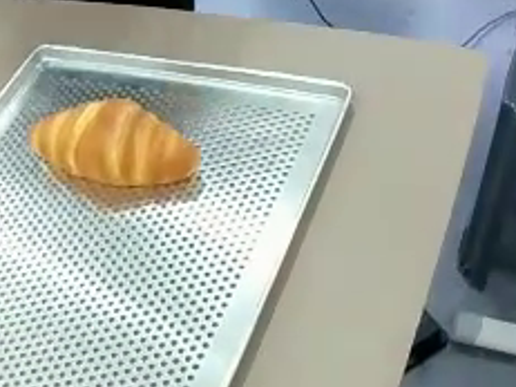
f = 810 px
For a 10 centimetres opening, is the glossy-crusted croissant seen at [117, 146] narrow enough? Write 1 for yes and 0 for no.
1

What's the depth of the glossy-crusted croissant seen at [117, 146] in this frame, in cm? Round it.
~59 centimetres.

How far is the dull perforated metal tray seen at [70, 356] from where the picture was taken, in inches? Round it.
~21 inches.

